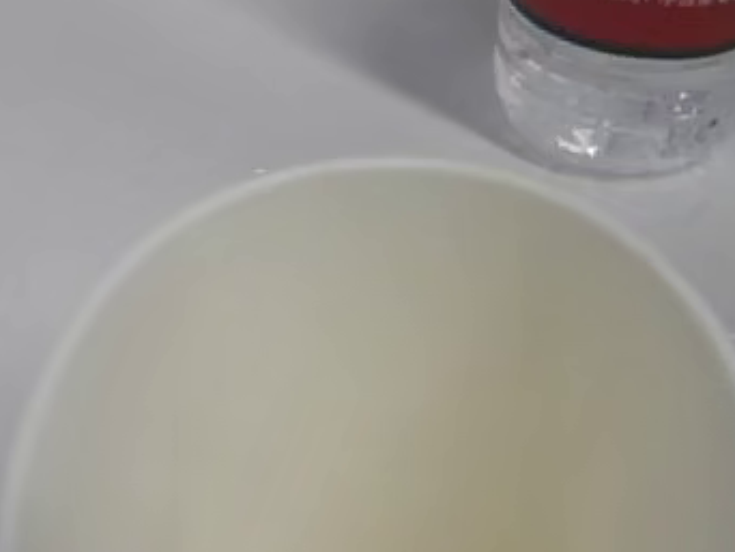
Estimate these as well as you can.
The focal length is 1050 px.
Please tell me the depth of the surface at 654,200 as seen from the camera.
24.4 centimetres
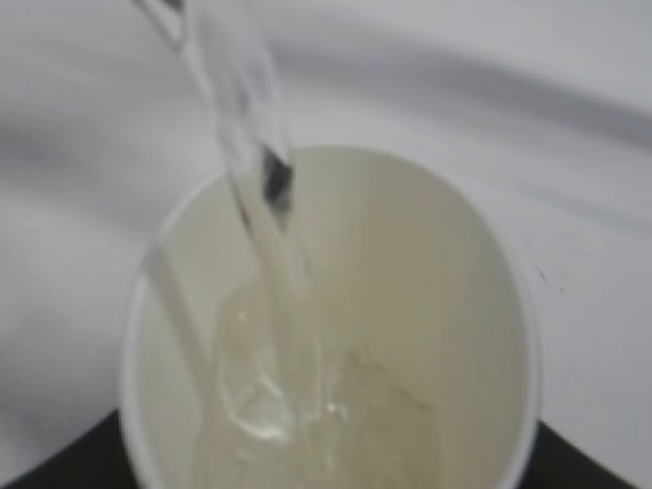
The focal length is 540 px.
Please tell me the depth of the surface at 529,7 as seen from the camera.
49.7 centimetres
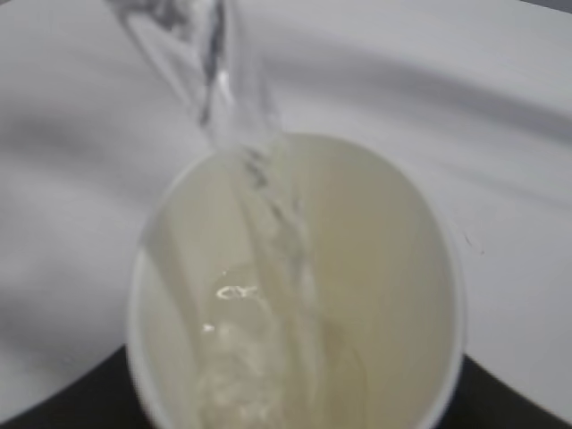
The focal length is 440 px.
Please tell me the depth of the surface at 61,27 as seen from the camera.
41.7 centimetres
